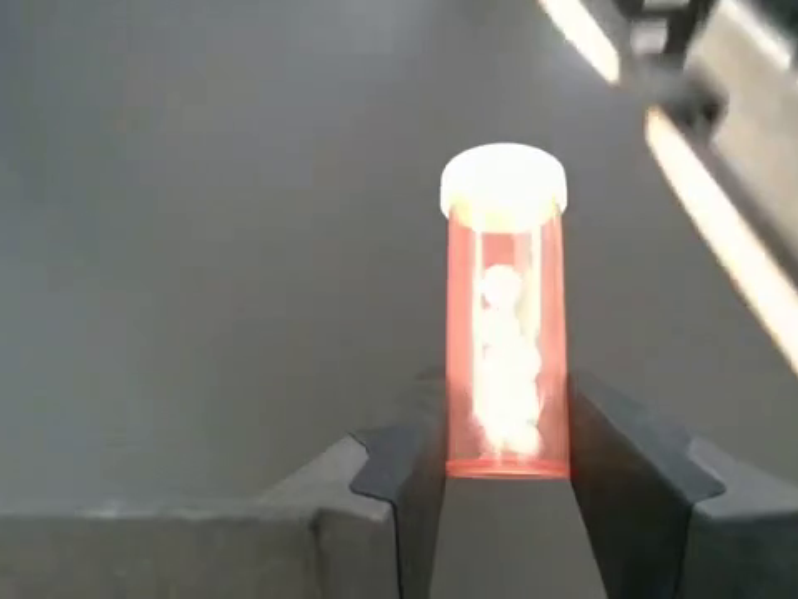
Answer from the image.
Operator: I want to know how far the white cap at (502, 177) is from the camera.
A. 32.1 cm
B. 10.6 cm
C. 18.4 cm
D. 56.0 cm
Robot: B.
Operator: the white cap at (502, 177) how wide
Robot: 1.5 cm
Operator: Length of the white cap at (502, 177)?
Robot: 2.5 cm
